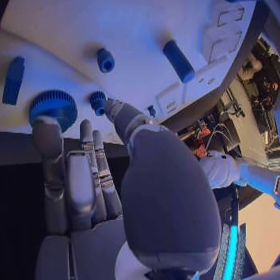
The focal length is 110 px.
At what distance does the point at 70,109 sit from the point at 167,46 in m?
0.128

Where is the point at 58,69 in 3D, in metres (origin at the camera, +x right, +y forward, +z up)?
(-0.074, 0.077, 0.057)

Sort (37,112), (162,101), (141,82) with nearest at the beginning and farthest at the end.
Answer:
(37,112)
(141,82)
(162,101)

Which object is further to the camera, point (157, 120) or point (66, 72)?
point (157, 120)

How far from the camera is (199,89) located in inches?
10.21

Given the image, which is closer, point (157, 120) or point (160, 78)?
point (160, 78)

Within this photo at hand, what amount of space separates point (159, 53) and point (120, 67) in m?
0.048

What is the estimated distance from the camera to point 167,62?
136 mm

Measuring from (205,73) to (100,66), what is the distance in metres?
0.225

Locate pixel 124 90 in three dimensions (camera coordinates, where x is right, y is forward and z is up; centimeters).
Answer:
(-2.1, 15.2, 5.9)

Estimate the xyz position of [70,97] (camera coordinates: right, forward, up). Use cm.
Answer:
(-8.2, 11.0, 4.4)

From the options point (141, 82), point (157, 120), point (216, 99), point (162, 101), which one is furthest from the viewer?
point (216, 99)

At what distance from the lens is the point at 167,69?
0.148m

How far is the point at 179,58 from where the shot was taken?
0.100 metres

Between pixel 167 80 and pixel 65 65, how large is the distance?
156mm

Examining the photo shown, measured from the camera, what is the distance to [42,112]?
3.42 inches

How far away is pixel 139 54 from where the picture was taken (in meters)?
0.105

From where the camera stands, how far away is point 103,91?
13.5 cm

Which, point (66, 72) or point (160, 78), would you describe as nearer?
point (66, 72)

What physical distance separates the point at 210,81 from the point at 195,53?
0.142m

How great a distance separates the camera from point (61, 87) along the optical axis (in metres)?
0.094

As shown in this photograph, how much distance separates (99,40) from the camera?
2.86 inches

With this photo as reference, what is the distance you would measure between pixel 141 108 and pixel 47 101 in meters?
0.171
